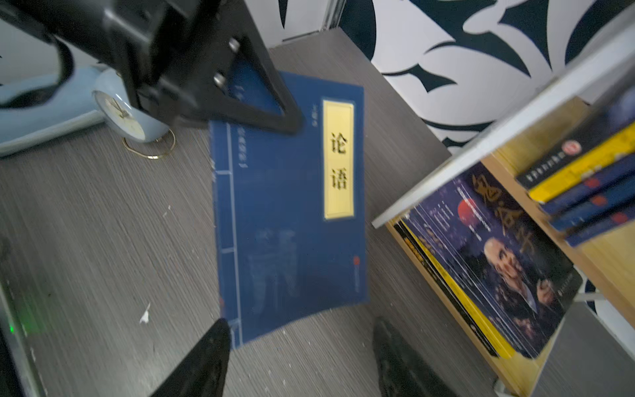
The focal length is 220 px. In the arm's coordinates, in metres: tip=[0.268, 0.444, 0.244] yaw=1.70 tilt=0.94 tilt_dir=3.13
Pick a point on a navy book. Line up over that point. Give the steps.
Navy book: at (287, 181)
Going straight down, the gripper lands at: (285, 323)
Offset right in the image ≈ -0.008 m
Offset up in the image ≈ 0.090 m
Image right, in the arm's axes = (cos(yaw), sin(yaw)) = (cos(1.70), sin(1.70)) = (-0.129, 0.992)
Image up, in the arm's axes = (-sin(yaw), cos(yaw)) = (-0.992, -0.129)
Move = offset right × image right + offset up × image up = -0.008 × (-0.129, 0.992) + 0.090 × (-0.992, -0.129) = (-0.088, -0.020) m
Goal = tip + move = (0.268, 0.444) + (-0.088, -0.020) = (0.180, 0.424) m
Distance to move = √((-0.088)² + (-0.020)²) = 0.090 m
Lined up already (within 0.02 m)? 0.090 ≥ 0.02, so no
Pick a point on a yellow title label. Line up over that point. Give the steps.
Yellow title label: at (338, 112)
Going straight down, the gripper lands at: (285, 323)
Offset right in the image ≈ 0.031 m
Offset up in the image ≈ 0.151 m
Image right, in the arm's axes = (cos(yaw), sin(yaw)) = (cos(1.70), sin(1.70)) = (-0.129, 0.992)
Image up, in the arm's axes = (-sin(yaw), cos(yaw)) = (-0.992, -0.129)
Move = offset right × image right + offset up × image up = 0.031 × (-0.129, 0.992) + 0.151 × (-0.992, -0.129) = (-0.154, 0.011) m
Goal = tip + move = (0.268, 0.444) + (-0.154, 0.011) = (0.114, 0.455) m
Distance to move = √((-0.154)² + 0.011²) = 0.154 m
Lined up already (within 0.02 m)? 0.154 ≥ 0.02, so no
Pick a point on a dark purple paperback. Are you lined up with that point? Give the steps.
Dark purple paperback: at (512, 270)
Going straight down, the gripper lands at: (285, 323)
Offset right in the image ≈ 0.306 m
Offset up in the image ≈ 0.060 m
Image right, in the arm's axes = (cos(yaw), sin(yaw)) = (cos(1.70), sin(1.70)) = (-0.129, 0.992)
Image up, in the arm's axes = (-sin(yaw), cos(yaw)) = (-0.992, -0.129)
Move = offset right × image right + offset up × image up = 0.306 × (-0.129, 0.992) + 0.060 × (-0.992, -0.129) = (-0.099, 0.296) m
Goal = tip + move = (0.268, 0.444) + (-0.099, 0.296) = (0.169, 0.740) m
Distance to move = √((-0.099)² + 0.296²) = 0.312 m
Lined up (within 0.02 m)? 0.312 ≥ 0.02, so no
